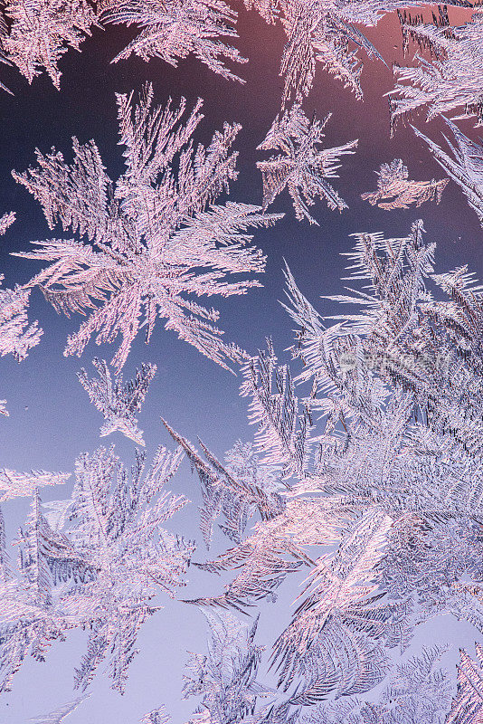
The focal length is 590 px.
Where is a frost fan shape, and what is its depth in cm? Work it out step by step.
Pixel: (146, 231)
Edges: (121, 366), (148, 84)
Size in the image = √((148 − 121)² + (366 − 84)²) = 283 px
True size ≈ 4.0 cm
Depth = focal length × true size ÷ size in the image = 590 × 4.0 ÷ 283 = 8.3 cm
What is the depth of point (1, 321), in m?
0.081
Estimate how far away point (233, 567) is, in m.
0.080
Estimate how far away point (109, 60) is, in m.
0.083
